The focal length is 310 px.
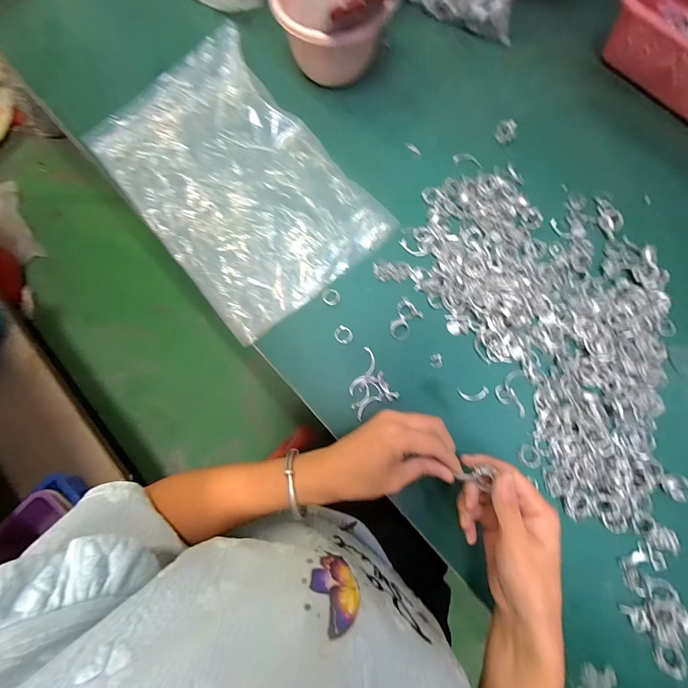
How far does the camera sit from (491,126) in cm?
44.1

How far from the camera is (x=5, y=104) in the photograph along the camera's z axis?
3.594 ft

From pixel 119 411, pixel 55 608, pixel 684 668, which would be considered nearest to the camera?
pixel 55 608

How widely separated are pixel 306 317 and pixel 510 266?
263mm

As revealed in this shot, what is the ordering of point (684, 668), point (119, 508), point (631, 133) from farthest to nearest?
1. point (631, 133)
2. point (684, 668)
3. point (119, 508)

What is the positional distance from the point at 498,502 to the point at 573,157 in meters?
0.477

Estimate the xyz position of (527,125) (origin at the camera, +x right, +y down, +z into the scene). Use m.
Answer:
(0.261, -0.311, 0.445)

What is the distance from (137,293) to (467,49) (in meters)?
1.184

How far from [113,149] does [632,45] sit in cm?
71.8

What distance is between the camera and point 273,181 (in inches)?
16.98

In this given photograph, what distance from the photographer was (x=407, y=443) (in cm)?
24.6

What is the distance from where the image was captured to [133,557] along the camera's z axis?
19.3cm

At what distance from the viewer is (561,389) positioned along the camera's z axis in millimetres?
370

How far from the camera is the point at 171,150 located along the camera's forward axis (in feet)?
1.395

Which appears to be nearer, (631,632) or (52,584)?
(52,584)

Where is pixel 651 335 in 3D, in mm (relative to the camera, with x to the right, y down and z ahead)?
(375, -10, 382)

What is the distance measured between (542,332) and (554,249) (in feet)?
0.373

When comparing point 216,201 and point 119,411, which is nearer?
point 216,201

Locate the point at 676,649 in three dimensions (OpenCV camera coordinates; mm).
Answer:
(343, 315, 323)

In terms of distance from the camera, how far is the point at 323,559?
224 mm

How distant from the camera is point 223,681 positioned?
0.496 feet

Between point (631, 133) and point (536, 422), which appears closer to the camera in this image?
point (536, 422)

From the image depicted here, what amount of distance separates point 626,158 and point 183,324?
122.2cm
